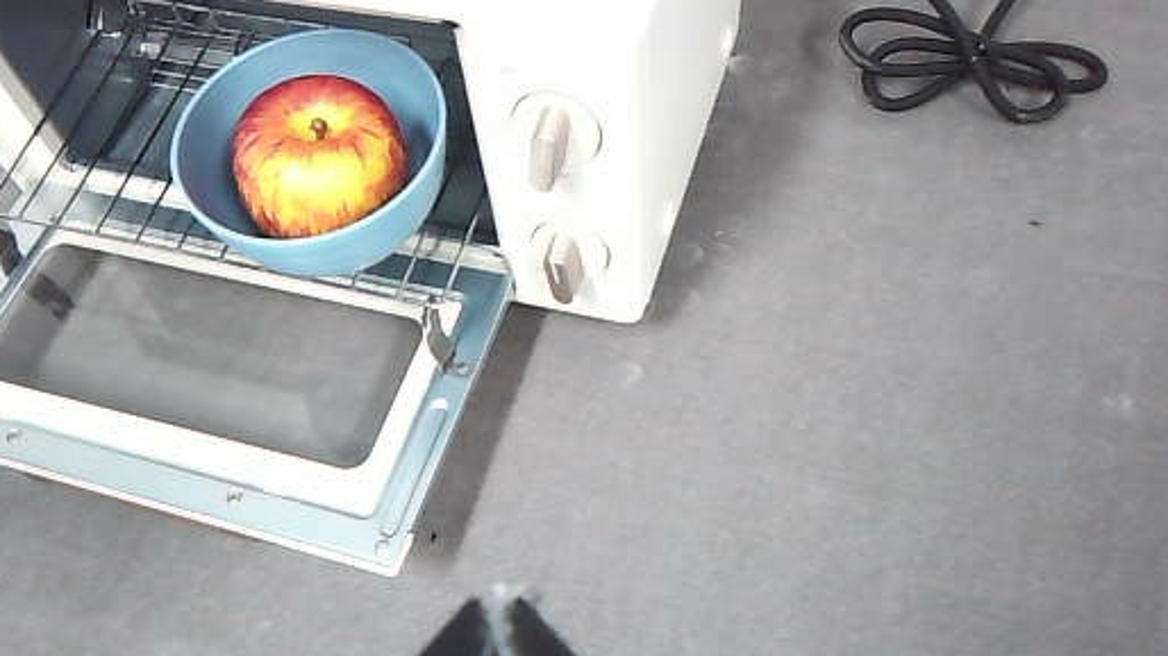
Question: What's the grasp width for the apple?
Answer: 2.8 inches

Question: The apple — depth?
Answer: 16.4 inches

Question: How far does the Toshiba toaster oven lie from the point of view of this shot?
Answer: 22.3 inches

